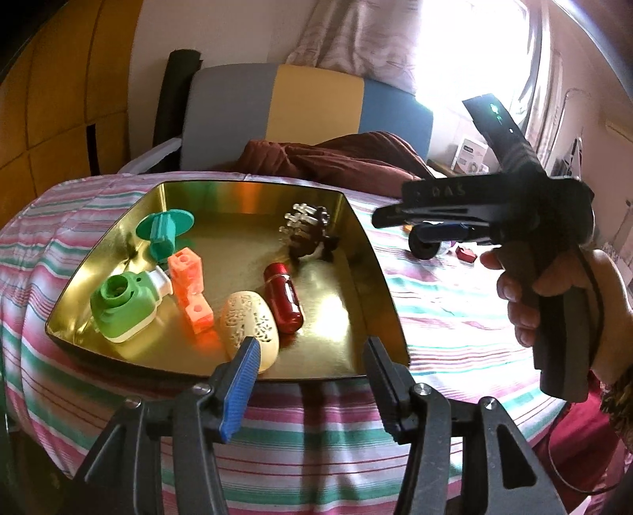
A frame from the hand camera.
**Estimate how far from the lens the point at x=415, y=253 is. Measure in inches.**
Around 13.9 in

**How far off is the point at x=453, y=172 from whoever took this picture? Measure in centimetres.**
Around 108.2 cm

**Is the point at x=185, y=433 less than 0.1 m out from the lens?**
Yes

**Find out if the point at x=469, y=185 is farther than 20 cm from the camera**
No

